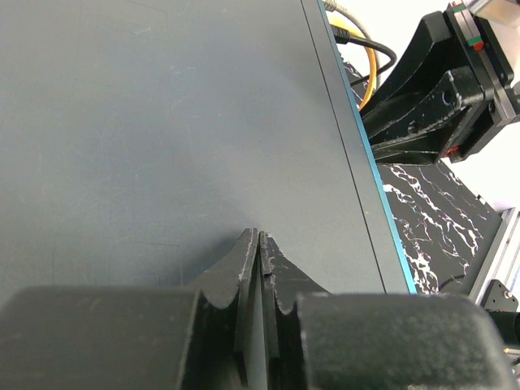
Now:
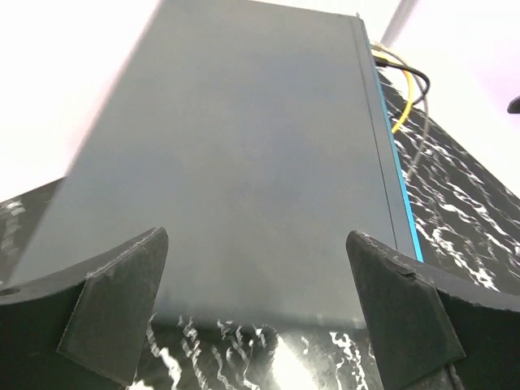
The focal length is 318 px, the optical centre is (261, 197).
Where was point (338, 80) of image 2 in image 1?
[289, 88]
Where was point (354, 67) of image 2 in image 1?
[310, 56]
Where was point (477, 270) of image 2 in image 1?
[416, 256]
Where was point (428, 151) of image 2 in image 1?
hidden
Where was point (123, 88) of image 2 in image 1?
out of view
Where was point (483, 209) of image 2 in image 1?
[418, 184]
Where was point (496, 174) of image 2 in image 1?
hidden
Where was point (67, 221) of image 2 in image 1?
out of view
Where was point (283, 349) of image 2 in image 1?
out of view
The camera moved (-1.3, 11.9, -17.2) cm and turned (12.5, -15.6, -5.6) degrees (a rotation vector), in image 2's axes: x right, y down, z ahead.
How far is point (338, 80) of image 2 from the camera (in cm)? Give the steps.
Match in image 1: (289, 88)
Lens distortion: small
Corrected for the turn = (289, 88) rotated by (-12.5, 15.6, 5.6) degrees = (385, 164)
Disparity in y = 164 - 80 = 84 px
Pixels from centre = 164 - 197 = -33 px
Depth = (focal length · move down - pixels from centre · move ahead) / disparity = (318 · 11.9 - (-33) · (-17.2)) / 84 = (3784.2 - 567.6) / 84 = 3216.6 / 84 = 38.3 cm
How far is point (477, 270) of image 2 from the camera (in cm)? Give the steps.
Match in image 1: (416, 256)
Lens distortion: small
Corrected for the turn = (416, 256) rotated by (-12.5, 15.6, 5.6) degrees = (551, 379)
Disparity in y = 379 - 270 = 109 px
Pixels from centre = 379 - 197 = 182 px
Depth = (focal length · move down - pixels from centre · move ahead) / disparity = (318 · 11.9 - 182 · (-17.2)) / 109 = (3784.2 - (-3130.4)) / 109 = 6914.6 / 109 = 63.4 cm
